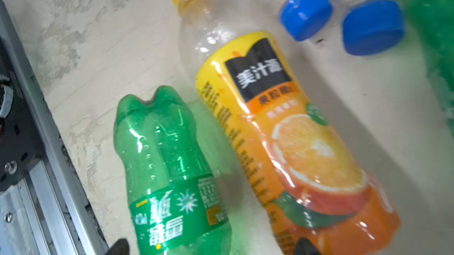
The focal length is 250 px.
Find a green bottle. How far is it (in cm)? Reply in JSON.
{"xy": [177, 213], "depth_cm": 14.1}
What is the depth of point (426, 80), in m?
0.16
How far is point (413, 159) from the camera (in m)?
0.16
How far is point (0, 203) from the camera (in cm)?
27.2
